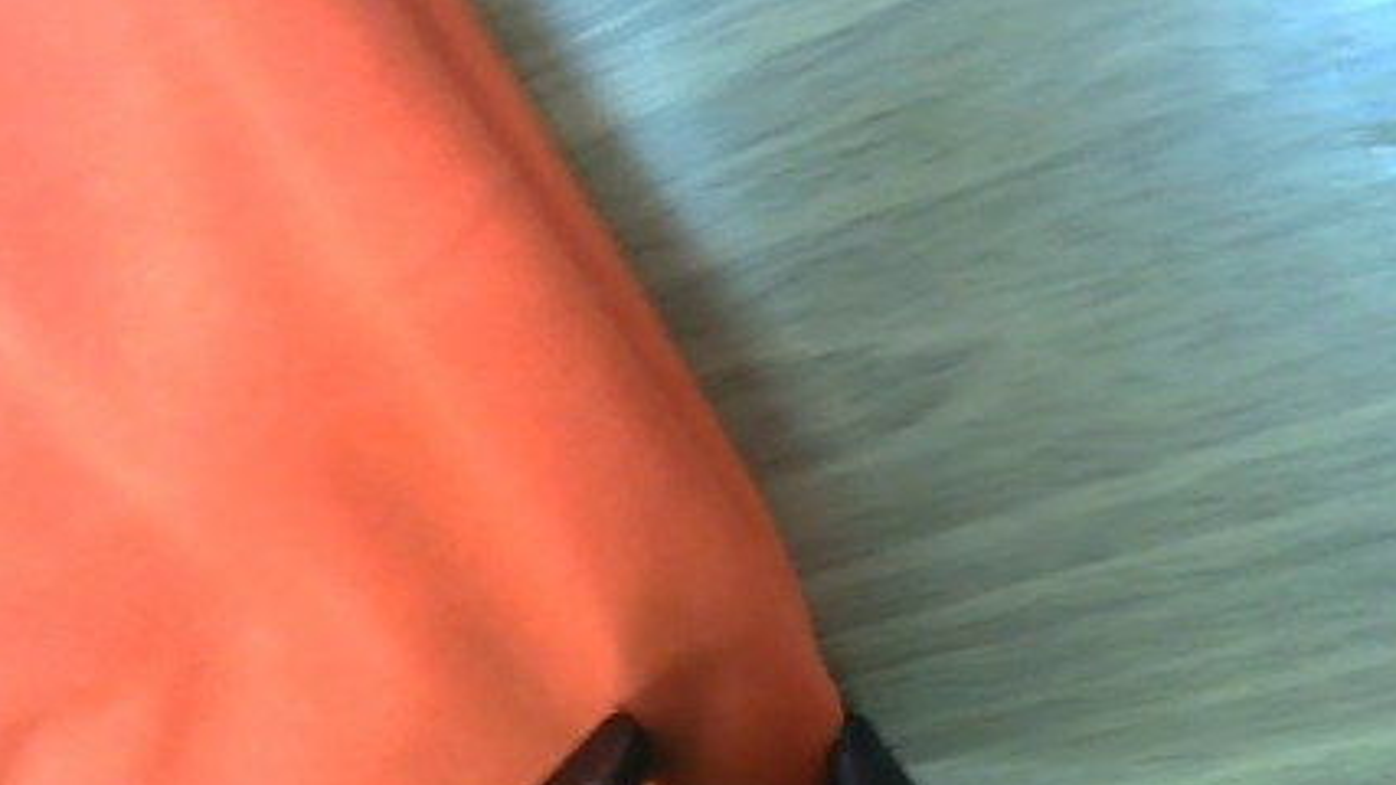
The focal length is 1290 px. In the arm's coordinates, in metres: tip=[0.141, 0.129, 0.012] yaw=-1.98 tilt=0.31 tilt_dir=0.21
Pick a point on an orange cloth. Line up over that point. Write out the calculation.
Orange cloth: pixel (233, 469)
Where the gripper would land: (731, 745)
Gap right in the picture ≈ -0.049 m
Gap up in the picture ≈ 0.037 m
Picture right, in the arm's axes = (cos(yaw), sin(yaw)) = (cos(-1.98), sin(-1.98)) = (-0.398, -0.917)
Picture up, in the arm's axes = (-sin(yaw), cos(yaw)) = (0.917, -0.398)
Move = gap right · picture right + gap up · picture up = -0.049 · (-0.398, -0.917) + 0.037 · (0.917, -0.398) = (0.053, 0.030) m
Target = tip + move = (0.141, 0.129) + (0.053, 0.030) = (0.194, 0.159) m
Length of the move = √(0.053² + 0.030²) = 0.061 m
Lined up to begin with (within 0.02 m)? 0.061 ≥ 0.02, so no
